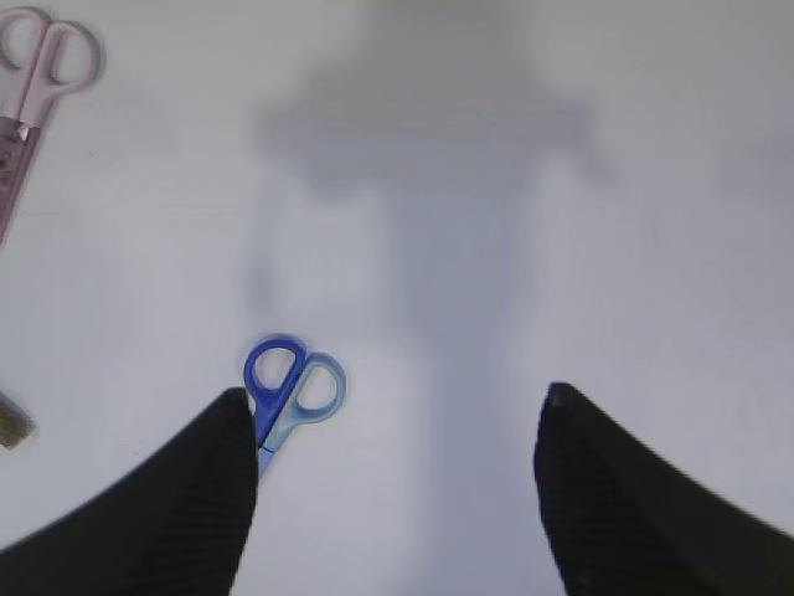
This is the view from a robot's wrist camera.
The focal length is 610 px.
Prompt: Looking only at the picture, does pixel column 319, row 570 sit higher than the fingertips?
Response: No.

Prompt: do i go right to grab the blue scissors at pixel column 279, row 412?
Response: No.

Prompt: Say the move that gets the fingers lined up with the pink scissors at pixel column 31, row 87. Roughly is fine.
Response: 17 cm to the left and 3 cm up.

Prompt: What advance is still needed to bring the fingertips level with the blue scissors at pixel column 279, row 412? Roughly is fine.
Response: About 16 cm.

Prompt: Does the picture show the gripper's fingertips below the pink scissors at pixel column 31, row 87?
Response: Yes.

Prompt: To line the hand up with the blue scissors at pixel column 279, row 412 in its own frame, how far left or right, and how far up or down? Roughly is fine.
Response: 6 cm to the left and 12 cm down.

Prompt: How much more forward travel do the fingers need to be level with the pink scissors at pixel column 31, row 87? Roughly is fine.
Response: About 22 cm.

